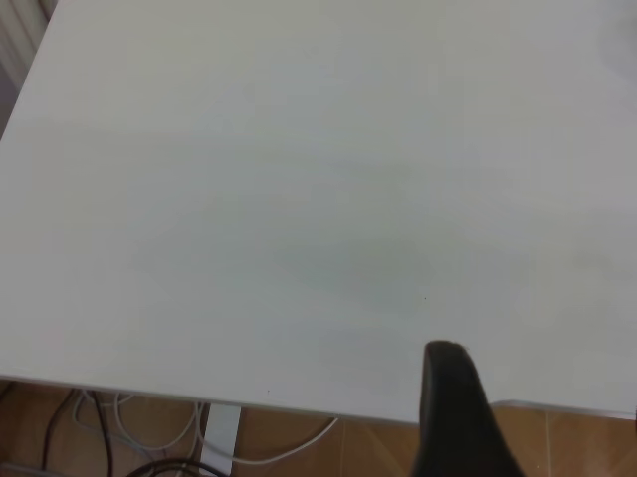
What's the depth to the surface at column 12, row 57? Give it in centimeters. Just the number. Answer: 62.9
What's the distance from my viewpoint to the surface at column 443, row 182? Give it in centimeters. Just the number. Answer: 54.3
Distance between the surface at column 184, row 120 and the surface at column 534, row 297 please
Give it in centimeters. Just the number. Answer: 34.4
How far does the camera sit from the surface at column 310, row 259? Give it in centimeters. Just the number. Answer: 50.6
Report the depth value at the surface at column 184, row 120. Give it in centimeters. Just the number. Answer: 56.2
In this picture, how far from the camera is the surface at column 534, row 297? Give it in centimeters. Just the number. Answer: 49.9
Please estimate how far the surface at column 310, row 259 lies from the surface at column 472, row 28. Give it in centimeters. Just the number. Answer: 30.5
how about the surface at column 472, row 28, is it farther than 100 cm from the camera Answer: No.
